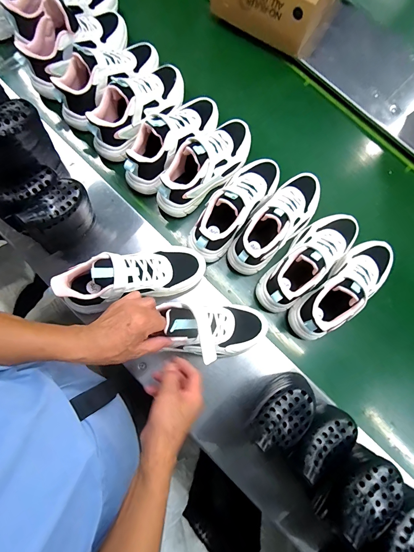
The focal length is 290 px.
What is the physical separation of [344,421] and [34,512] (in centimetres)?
44.1

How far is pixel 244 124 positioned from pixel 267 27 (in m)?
0.266

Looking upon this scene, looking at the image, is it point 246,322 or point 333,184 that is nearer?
point 246,322

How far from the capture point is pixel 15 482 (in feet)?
0.729

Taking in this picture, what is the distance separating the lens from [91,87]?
0.603 metres

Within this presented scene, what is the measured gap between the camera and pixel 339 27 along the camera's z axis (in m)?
0.741

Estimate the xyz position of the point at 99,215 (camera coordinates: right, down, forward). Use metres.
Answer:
(-0.233, -0.132, 0.620)

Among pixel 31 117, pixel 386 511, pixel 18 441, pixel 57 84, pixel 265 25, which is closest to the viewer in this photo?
pixel 18 441

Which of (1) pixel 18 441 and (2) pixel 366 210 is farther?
(2) pixel 366 210

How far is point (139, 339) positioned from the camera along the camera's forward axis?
0.405 m

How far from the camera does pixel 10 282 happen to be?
1074 millimetres

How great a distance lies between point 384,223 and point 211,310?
53.1 cm

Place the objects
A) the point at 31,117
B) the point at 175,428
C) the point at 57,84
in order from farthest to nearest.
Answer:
the point at 57,84
the point at 31,117
the point at 175,428

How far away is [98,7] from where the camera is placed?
27.12 inches

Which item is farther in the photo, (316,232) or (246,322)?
(316,232)

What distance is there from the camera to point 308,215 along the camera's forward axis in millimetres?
622

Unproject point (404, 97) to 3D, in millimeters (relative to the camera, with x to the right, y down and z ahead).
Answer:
(492, -443, 712)

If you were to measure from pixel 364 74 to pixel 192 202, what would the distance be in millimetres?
554

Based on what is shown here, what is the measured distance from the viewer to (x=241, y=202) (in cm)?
54.3

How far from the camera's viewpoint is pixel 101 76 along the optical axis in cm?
60.4

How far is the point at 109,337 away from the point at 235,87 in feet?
2.306

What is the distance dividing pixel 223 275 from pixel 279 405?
351 millimetres

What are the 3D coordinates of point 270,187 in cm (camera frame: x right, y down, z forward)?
(14.0, -19.4, 62.4)
